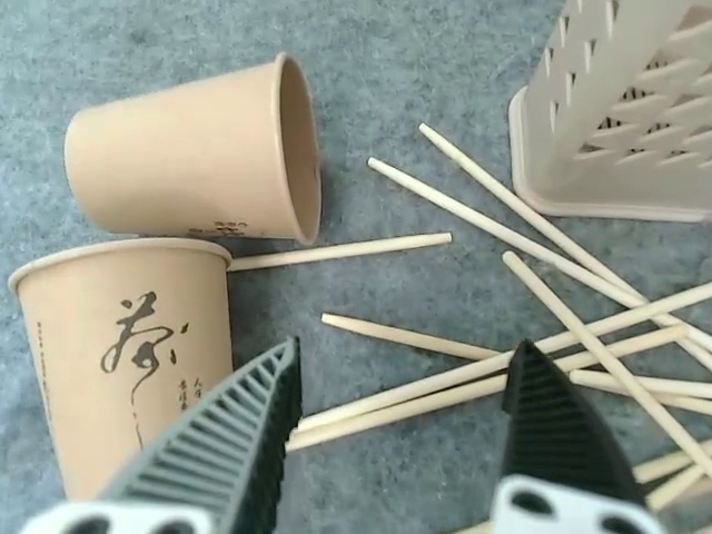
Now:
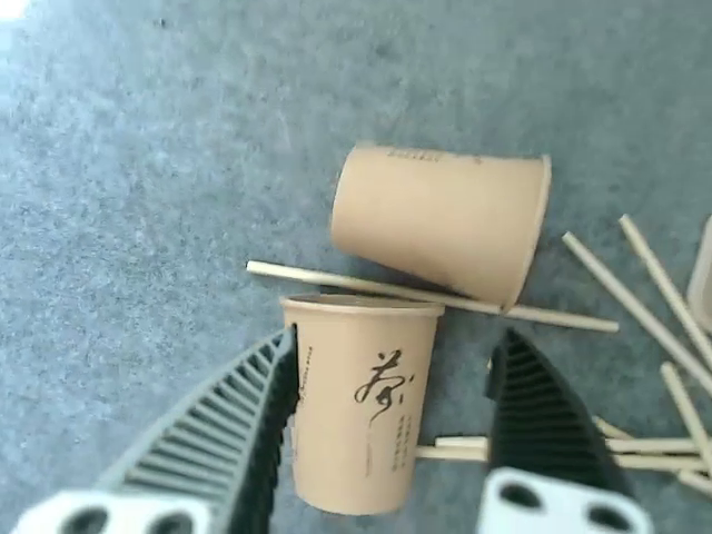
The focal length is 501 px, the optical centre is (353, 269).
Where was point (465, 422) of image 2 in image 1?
[317, 394]
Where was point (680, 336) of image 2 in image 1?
[521, 228]
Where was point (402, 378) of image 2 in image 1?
[167, 330]
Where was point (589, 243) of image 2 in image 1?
[397, 163]
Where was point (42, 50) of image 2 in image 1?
out of view
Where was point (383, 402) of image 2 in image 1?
[144, 364]
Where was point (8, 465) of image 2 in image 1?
out of view
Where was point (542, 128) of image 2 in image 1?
[321, 69]
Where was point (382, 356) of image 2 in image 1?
[127, 304]
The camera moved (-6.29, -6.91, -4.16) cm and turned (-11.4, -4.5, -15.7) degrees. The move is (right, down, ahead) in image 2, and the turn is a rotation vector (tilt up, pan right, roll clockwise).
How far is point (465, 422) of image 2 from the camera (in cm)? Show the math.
Same point in image 1: (317, 394)
Lens distortion: small
Without the rotation = (317, 394) rotated by (11.4, 4.5, 15.7) degrees = (338, 284)
Parallax in y = 284 − 422 = -138 px
Pixels from centre = 284 − 269 = 15 px
Depth = (focal length × move down − pixels from centre × move ahead) / parallax = (501 × (-6.91) − 15 × (-4.16)) / (-138) = (-3461.91 − (-62.4)) / (-138) = -3399.51 / (-138) = 24.6 cm
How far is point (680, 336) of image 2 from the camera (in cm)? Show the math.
Same point in image 1: (521, 228)
Lens distortion: small
Without the rotation = (521, 228) rotated by (11.4, 4.5, 15.7) degrees = (590, 179)
Parallax in y = 179 − 336 = -157 px
Pixels from centre = 179 − 269 = -90 px
Depth = (focal length × move down − pixels from centre × move ahead) / parallax = (501 × (-6.91) − (-90) × (-4.16)) / (-157) = (-3461.91 − 374.4) / (-157) = -3836.31 / (-157) = 24.4 cm
